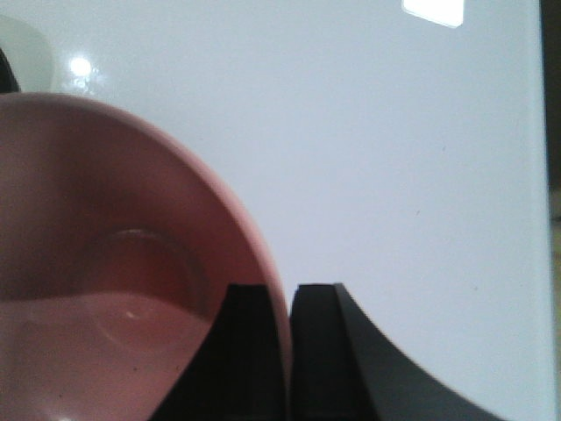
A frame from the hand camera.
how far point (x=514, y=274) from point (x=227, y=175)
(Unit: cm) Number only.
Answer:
33.4
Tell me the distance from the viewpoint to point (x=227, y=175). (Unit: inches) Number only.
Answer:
16.6
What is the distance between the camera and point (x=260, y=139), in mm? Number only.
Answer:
438
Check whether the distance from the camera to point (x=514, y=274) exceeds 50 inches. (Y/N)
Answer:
N.
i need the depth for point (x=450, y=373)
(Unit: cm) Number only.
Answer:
43.9
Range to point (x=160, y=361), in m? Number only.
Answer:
0.165
